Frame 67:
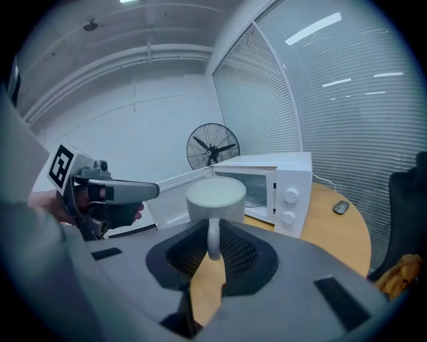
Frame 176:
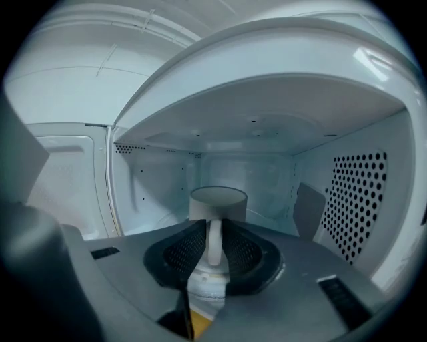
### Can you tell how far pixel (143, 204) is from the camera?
194 millimeters

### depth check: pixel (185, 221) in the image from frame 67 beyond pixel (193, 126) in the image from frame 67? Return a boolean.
false

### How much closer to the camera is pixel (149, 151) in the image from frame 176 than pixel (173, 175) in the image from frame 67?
1371 millimeters

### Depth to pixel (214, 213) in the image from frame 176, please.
113 millimeters

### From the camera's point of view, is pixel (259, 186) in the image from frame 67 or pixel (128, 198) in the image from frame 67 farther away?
pixel (259, 186) in the image from frame 67

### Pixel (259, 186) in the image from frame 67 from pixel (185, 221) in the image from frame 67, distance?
482 millimeters

